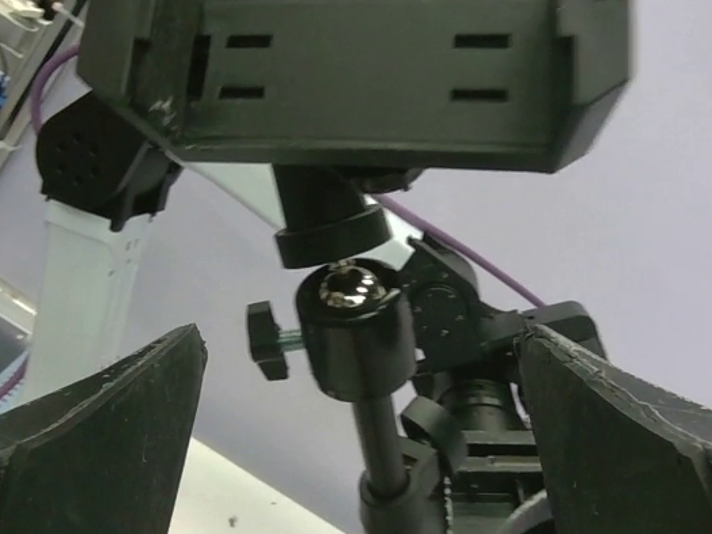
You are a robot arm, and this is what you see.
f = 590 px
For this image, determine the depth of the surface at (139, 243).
Approximately 43.8 centimeters.
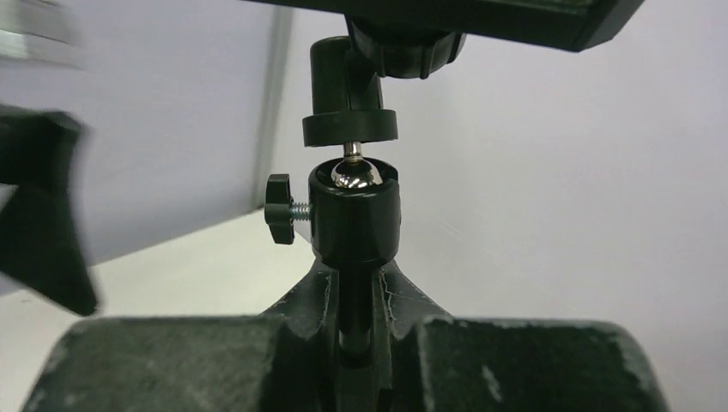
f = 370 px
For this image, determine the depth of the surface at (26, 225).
Approximately 21.9 centimeters.
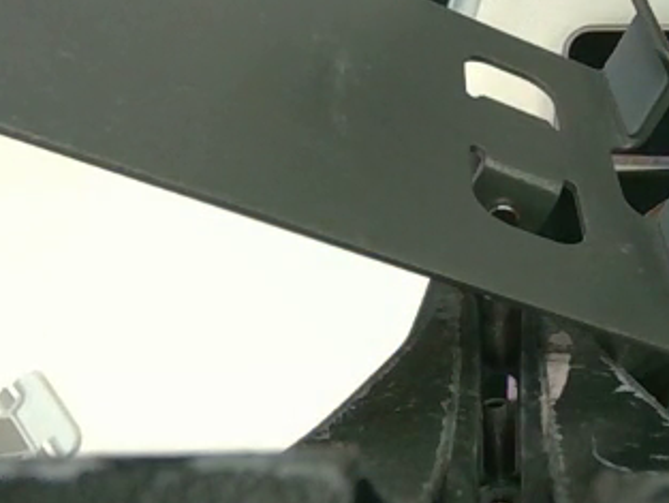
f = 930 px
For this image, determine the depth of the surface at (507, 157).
Approximately 11.3 centimeters.
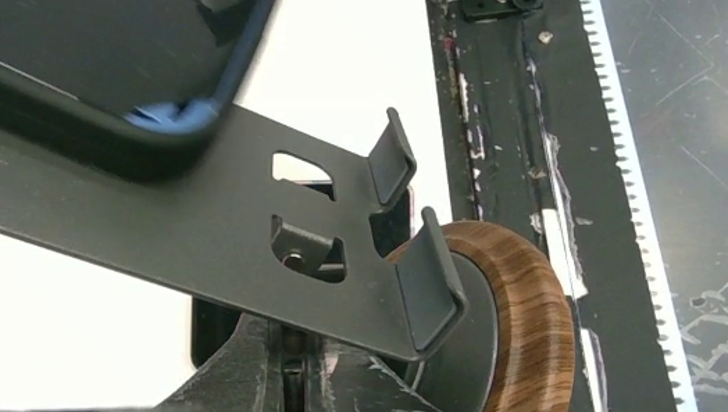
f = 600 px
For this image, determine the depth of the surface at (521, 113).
Approximately 52.0 centimeters.
